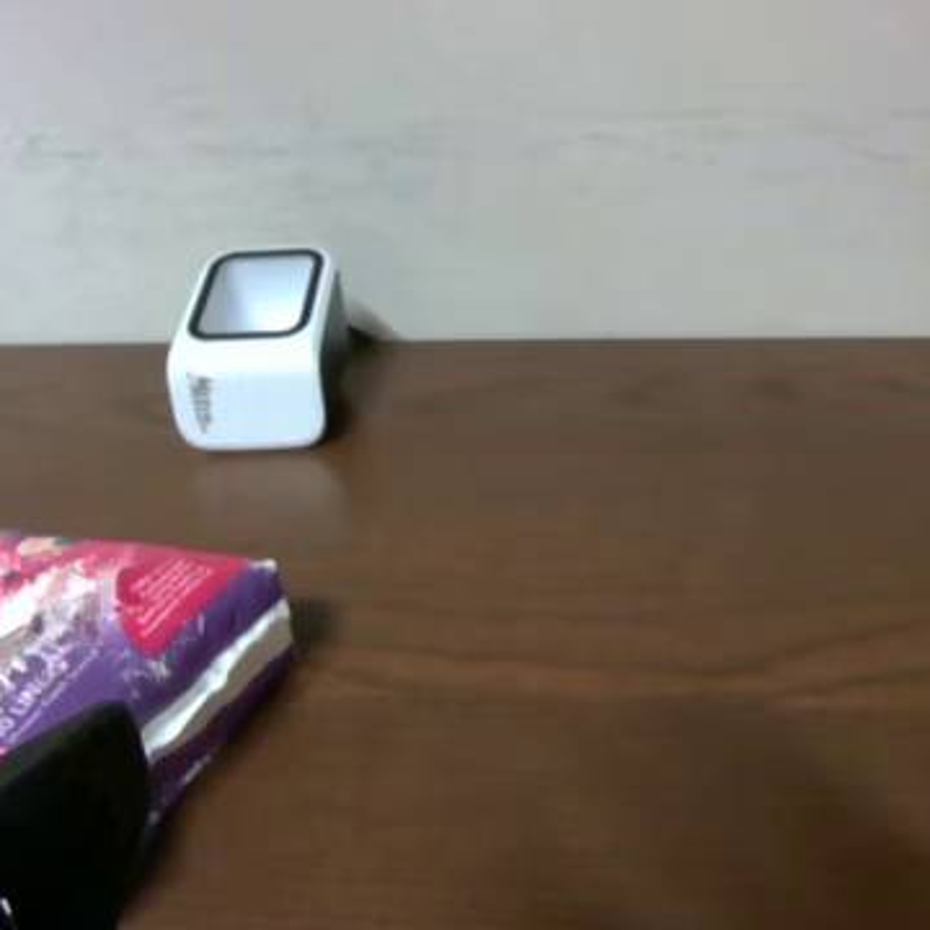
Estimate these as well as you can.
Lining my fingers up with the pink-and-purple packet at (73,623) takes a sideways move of 15.8cm left.
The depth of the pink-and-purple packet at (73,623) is 27.5cm.
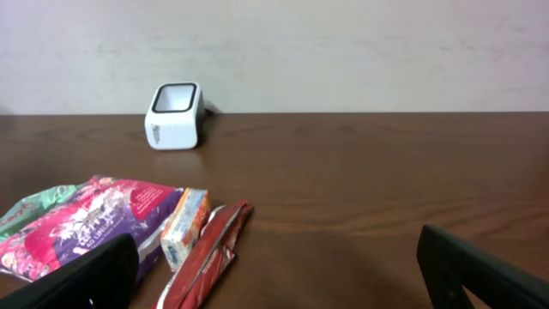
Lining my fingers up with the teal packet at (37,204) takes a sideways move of 26.0cm left.
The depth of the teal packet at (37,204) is 30.4cm.
